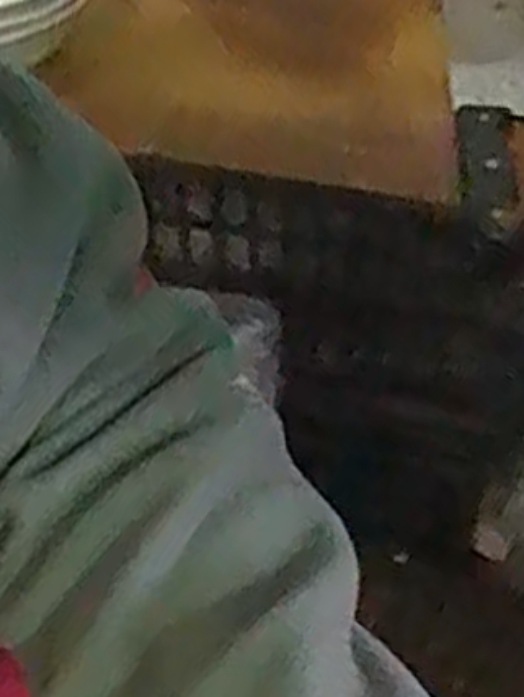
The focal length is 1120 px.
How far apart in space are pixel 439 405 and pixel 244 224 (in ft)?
0.751

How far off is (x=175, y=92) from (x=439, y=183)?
190 millimetres

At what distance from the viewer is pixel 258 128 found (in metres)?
0.675

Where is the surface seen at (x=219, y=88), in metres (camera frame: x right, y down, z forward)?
(-0.024, -0.153, 0.697)

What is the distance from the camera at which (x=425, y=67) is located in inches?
26.48

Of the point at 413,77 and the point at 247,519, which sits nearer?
the point at 247,519

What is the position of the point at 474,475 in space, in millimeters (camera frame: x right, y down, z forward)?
(173, 103, 898)

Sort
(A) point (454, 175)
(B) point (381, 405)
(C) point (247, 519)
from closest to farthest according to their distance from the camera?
(C) point (247, 519)
(A) point (454, 175)
(B) point (381, 405)

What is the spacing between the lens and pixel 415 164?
0.628 meters

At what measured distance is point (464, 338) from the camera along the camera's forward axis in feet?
2.636

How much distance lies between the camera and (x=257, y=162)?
0.673 metres

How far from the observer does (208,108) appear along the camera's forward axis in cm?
69.7

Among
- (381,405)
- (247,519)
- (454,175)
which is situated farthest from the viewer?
(381,405)

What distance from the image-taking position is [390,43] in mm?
697

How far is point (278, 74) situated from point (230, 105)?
3.4 cm

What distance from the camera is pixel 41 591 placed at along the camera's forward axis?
0.338 m

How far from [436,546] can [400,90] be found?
43.1cm

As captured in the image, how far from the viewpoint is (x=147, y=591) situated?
0.302 meters

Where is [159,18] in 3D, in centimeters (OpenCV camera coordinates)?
(-6.3, -20.3, 73.5)

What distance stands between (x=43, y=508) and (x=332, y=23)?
1.541ft

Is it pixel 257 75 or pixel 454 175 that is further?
pixel 257 75

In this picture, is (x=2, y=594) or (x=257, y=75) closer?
(x=2, y=594)

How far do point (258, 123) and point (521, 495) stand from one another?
0.392m
